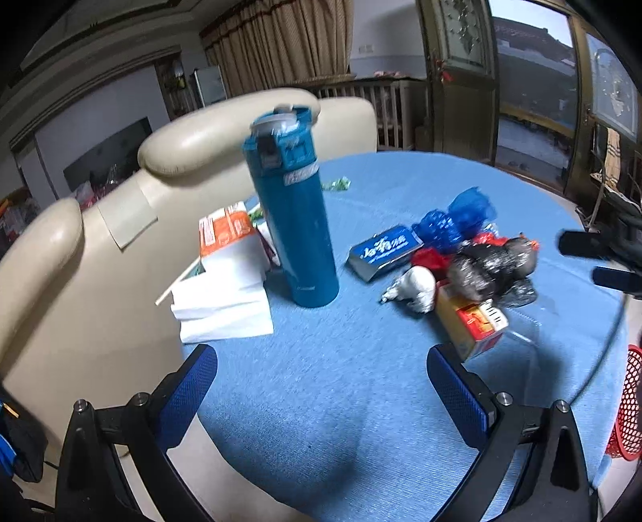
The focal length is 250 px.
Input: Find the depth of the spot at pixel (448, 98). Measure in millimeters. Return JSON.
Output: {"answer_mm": 1406}
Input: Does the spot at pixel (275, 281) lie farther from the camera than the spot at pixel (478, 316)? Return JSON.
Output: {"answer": true}
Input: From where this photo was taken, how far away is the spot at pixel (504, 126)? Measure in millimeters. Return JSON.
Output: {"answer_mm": 1748}
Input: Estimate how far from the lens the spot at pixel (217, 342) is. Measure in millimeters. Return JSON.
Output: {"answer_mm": 290}
